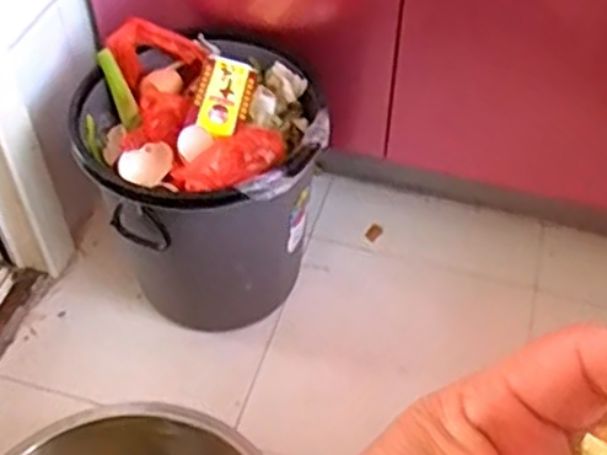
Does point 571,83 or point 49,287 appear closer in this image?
point 49,287

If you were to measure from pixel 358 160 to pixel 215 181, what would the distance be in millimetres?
392

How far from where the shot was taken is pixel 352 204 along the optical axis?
1106mm

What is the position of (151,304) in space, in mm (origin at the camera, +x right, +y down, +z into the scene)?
(-191, 96, 1019)

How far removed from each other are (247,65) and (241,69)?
0.020m

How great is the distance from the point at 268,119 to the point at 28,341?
41.3 cm

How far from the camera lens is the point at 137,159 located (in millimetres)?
818

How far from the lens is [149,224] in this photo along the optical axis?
78.9cm

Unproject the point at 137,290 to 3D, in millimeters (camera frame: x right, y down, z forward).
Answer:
(-212, 80, 1029)

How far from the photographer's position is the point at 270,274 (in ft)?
3.077

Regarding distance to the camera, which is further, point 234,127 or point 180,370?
point 180,370

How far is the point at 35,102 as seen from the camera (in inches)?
36.91

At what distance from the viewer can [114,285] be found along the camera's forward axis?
103.8cm

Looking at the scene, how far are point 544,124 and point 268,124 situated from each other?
2.310 ft

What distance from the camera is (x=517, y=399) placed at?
191 millimetres

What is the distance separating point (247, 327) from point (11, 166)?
338 mm

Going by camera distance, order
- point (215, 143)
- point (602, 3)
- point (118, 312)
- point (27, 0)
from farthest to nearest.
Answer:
point (602, 3)
point (118, 312)
point (27, 0)
point (215, 143)

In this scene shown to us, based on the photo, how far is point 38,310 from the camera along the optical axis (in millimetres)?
1018

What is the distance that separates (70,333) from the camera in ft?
3.296

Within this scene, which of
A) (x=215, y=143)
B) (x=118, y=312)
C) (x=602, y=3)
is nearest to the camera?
(x=215, y=143)

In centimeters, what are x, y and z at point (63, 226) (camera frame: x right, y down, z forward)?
(-31.4, -0.1, 105.8)

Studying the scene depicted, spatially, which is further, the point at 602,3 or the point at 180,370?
the point at 602,3

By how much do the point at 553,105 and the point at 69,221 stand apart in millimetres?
825
